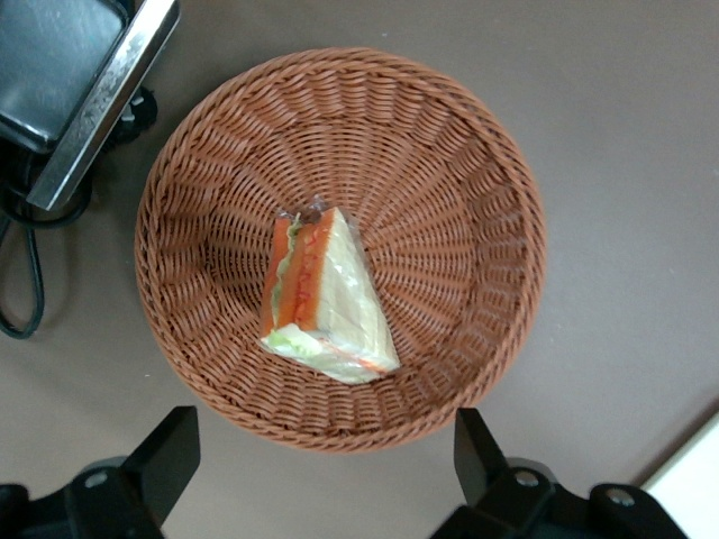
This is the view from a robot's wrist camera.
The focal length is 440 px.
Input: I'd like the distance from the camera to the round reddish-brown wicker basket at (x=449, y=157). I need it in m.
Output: around 0.332 metres
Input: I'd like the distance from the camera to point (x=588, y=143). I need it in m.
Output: around 0.355 metres
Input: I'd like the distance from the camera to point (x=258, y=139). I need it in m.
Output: around 0.328 metres
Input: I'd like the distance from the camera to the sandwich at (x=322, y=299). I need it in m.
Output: around 0.249 metres
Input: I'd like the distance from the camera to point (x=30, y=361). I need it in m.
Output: around 0.371 metres
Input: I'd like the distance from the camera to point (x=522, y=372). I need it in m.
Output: around 0.394 metres
